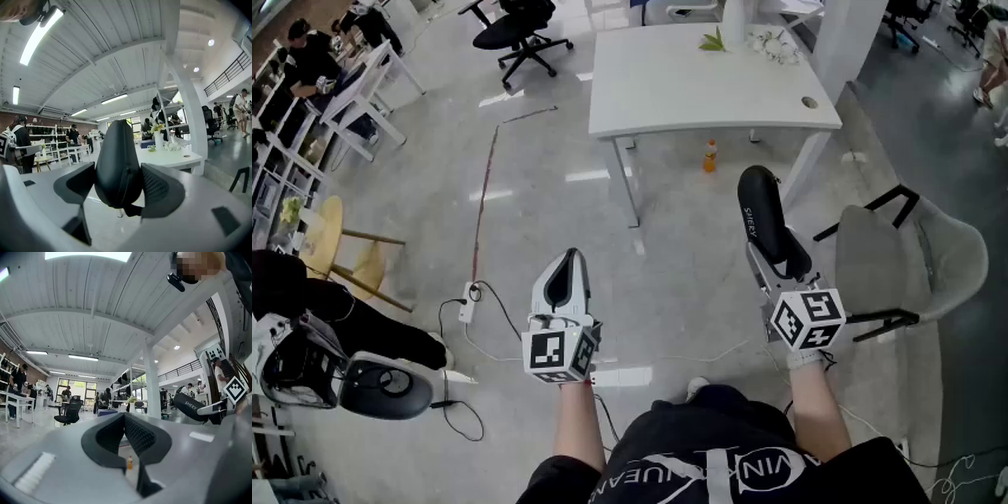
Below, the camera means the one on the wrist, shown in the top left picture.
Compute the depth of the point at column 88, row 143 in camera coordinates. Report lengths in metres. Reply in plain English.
From the lens, the point at column 88, row 143 is about 4.56 m away.

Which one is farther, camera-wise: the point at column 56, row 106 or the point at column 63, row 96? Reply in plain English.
When the point at column 56, row 106 and the point at column 63, row 96 are compared by camera distance, the farther is the point at column 56, row 106.

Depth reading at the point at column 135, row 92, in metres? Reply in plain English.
The estimated depth of the point at column 135, row 92 from the camera is 3.23 m.

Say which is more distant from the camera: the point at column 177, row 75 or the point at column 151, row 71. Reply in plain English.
For the point at column 177, row 75 versus the point at column 151, row 71, the deeper object is the point at column 151, row 71.

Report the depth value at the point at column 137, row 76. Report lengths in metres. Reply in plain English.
The distance between the lens and the point at column 137, row 76 is 2.42 m.

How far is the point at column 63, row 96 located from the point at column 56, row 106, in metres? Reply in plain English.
A string stretched from the point at column 63, row 96 to the point at column 56, row 106 would measure 1.19 m.

